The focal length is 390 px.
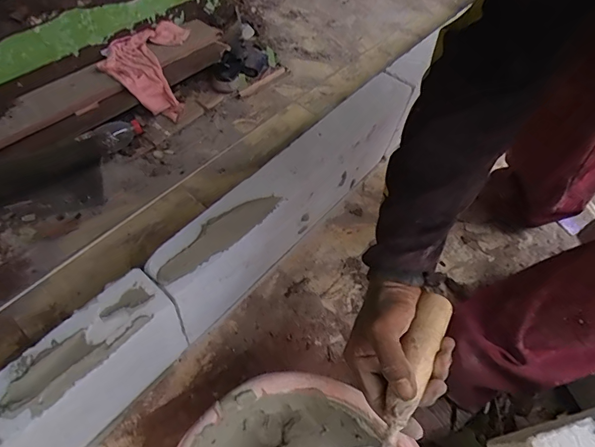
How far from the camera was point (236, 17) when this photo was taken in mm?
1206

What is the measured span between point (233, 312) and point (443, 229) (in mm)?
424

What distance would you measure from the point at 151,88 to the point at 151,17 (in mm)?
252

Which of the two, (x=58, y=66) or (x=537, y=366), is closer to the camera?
(x=537, y=366)

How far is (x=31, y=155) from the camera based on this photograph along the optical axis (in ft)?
2.276

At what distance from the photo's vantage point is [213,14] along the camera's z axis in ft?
3.899

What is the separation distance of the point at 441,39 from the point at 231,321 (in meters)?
0.525

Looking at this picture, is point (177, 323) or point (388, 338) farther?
point (177, 323)

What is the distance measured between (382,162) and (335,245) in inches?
10.59

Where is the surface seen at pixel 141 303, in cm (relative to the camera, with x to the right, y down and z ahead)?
(-19.4, 10.0, 46.5)

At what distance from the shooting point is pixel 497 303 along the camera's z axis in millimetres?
598

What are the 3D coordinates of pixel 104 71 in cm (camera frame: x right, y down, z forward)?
(-47.6, -37.5, 91.2)

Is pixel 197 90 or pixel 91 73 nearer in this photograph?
pixel 91 73

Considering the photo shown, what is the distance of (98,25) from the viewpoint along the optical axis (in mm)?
903

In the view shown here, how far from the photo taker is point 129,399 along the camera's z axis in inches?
22.41

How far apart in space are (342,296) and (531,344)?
29.1 cm

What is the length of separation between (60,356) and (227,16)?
109.9 centimetres

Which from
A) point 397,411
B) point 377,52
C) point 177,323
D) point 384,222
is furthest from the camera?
point 377,52

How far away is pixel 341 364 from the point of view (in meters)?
0.662

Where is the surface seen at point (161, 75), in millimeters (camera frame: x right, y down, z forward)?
(-341, -371, 940)

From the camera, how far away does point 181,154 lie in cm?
88.4

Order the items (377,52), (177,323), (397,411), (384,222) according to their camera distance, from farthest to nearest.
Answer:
(377,52), (177,323), (384,222), (397,411)

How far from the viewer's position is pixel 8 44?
0.780m
